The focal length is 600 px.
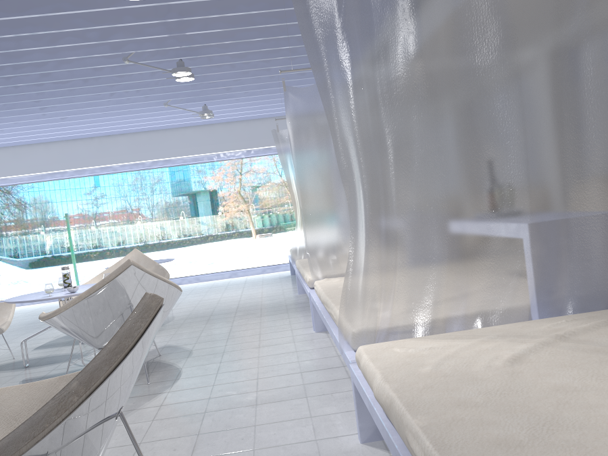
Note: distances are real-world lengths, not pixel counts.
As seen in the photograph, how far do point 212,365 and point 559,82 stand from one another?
8.63 feet

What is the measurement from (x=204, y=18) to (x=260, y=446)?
363cm

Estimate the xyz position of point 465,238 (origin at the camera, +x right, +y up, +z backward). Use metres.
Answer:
(0.64, -0.04, -2.36)

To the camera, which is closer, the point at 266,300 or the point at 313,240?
the point at 313,240

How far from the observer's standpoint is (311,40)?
2.33m

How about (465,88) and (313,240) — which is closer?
(465,88)

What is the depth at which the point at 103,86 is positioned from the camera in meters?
6.55

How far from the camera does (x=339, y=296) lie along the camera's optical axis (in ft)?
11.3

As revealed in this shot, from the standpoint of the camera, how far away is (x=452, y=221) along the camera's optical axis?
2.33 m

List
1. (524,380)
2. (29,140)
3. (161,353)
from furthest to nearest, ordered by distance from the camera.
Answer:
(29,140) > (161,353) > (524,380)

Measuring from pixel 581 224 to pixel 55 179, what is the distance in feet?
28.4

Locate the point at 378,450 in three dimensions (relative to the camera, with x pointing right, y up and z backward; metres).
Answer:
(0.28, -0.82, -2.20)

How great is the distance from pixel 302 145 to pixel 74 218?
780 cm

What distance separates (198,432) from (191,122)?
7.31 meters

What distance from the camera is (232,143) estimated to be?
31.0 ft

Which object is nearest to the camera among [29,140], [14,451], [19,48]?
[14,451]

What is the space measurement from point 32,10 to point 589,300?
3.87 meters

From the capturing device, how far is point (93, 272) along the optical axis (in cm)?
1110

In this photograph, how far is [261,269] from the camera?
31.7ft

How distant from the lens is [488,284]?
2.39 m

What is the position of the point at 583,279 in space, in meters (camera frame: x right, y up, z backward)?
(1.14, -0.21, -2.41)

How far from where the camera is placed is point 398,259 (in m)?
2.35
